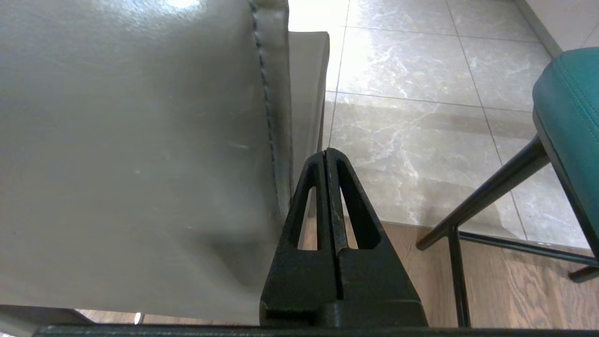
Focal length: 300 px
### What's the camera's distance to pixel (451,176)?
40.6 inches.

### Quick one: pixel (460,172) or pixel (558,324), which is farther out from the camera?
Pixel (460,172).

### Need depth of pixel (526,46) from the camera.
62.6 inches.

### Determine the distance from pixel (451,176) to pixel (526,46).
43.6 inches.

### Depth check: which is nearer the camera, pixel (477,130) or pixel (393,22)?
Pixel (477,130).

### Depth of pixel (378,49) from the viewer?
61.8 inches.

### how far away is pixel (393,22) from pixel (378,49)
13.1 inches.

